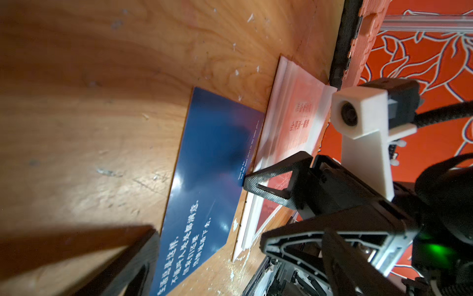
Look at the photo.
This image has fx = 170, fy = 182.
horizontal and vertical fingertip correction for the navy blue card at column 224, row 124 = Left: 1cm, up: 5cm
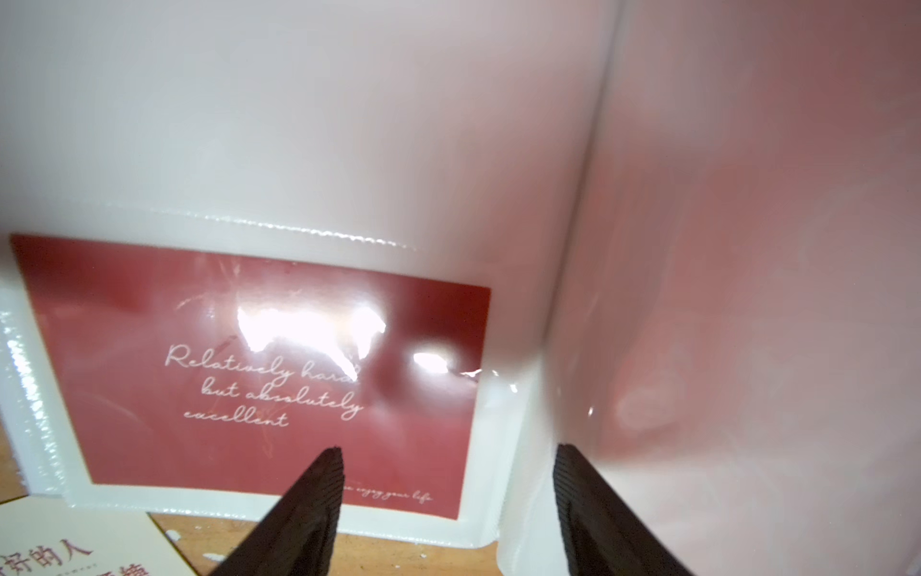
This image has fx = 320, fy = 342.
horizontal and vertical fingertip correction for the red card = Left: 8cm, up: 1cm
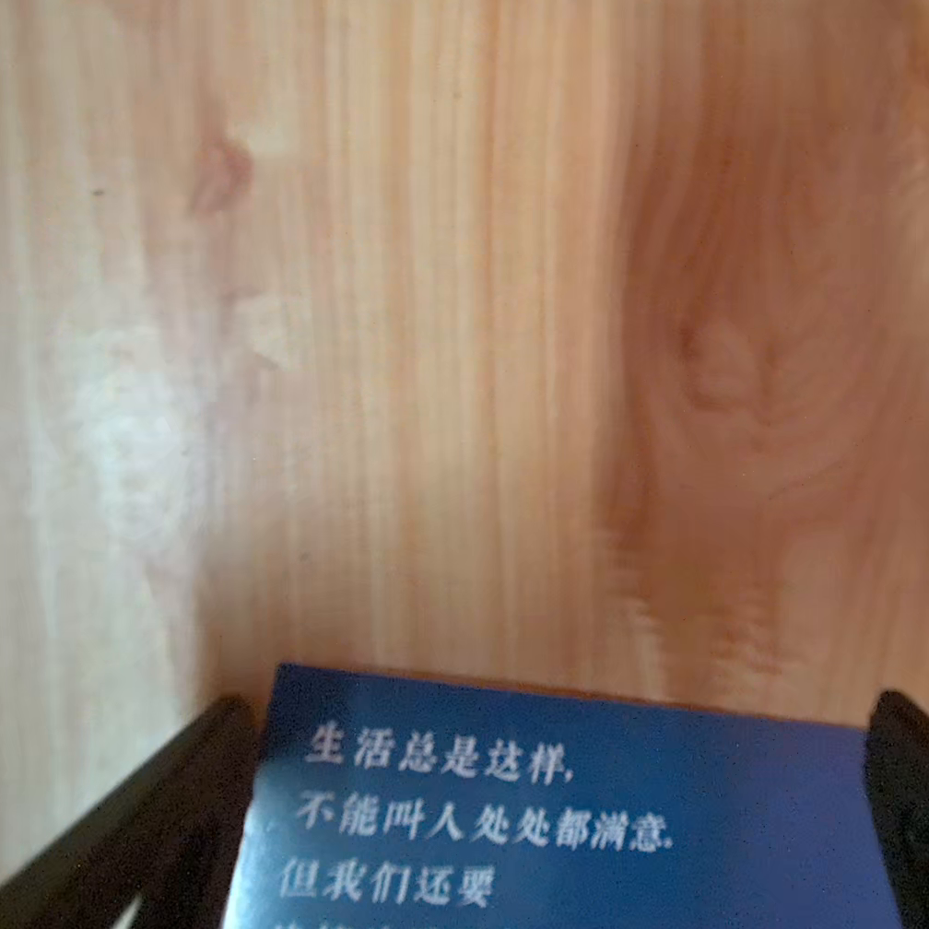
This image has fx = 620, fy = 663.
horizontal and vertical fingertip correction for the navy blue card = Left: 2cm, down: 2cm
